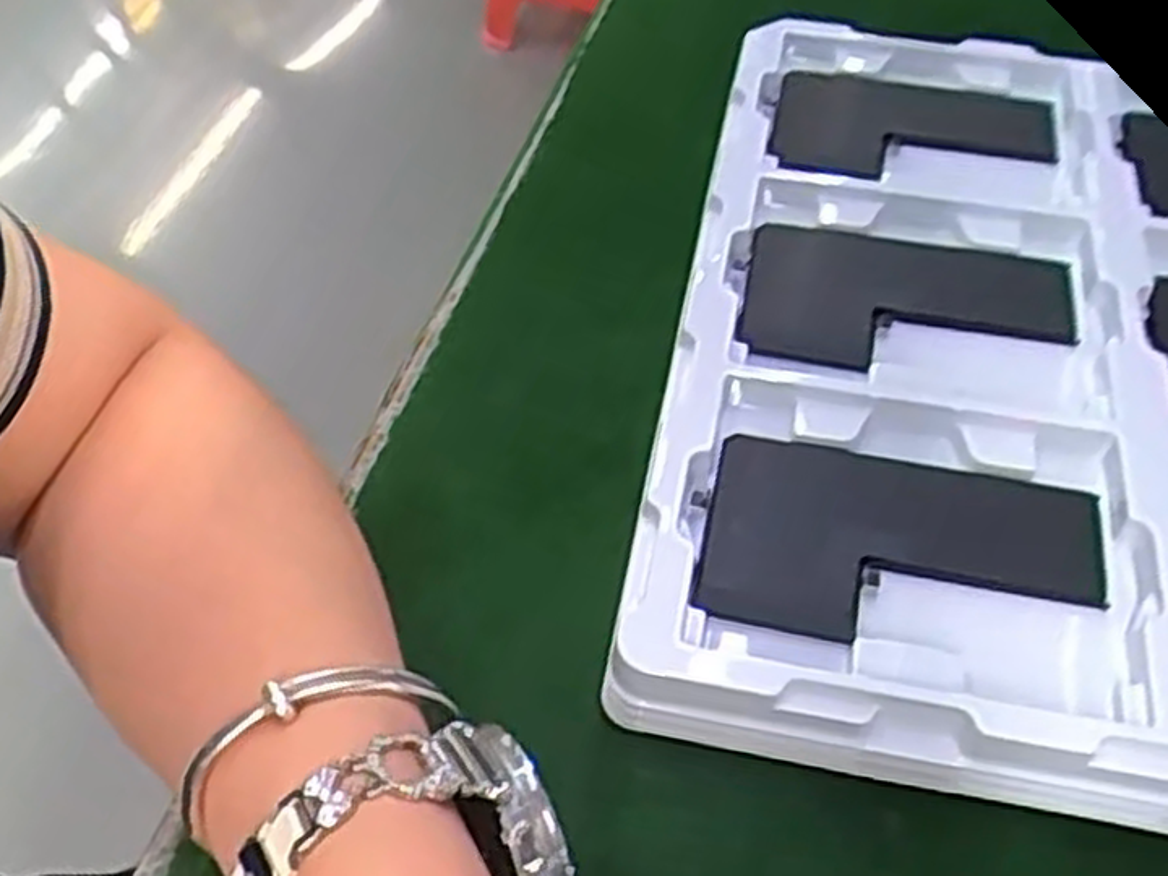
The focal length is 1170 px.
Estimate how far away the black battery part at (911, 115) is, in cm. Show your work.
Endpoints: (774, 115), (1056, 153)
True size: about 10.7 cm
Size in pixels = sqrt((1056 - 774)^2 + (153 - 115)^2) = 285 px
Distance from the camera = focal length * true size / size in pixels = 1170 * 10.7 / 285 = 43.9 cm
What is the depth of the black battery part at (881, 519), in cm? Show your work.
Endpoints: (705, 524), (1107, 596)
True size: about 11.2 cm
Size in pixels = sqrt((1107 - 705)^2 + (596 - 524)^2) = 408 px
Distance from the camera = focal length * true size / size in pixels = 1170 * 11.2 / 408 = 32.1 cm
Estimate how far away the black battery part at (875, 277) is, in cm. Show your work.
Endpoints: (743, 288), (1076, 335)
True size: about 11.0 cm
Size in pixels = sqrt((1076 - 743)^2 + (335 - 288)^2) = 336 px
Distance from the camera = focal length * true size / size in pixels = 1170 * 11.0 / 336 = 38.3 cm
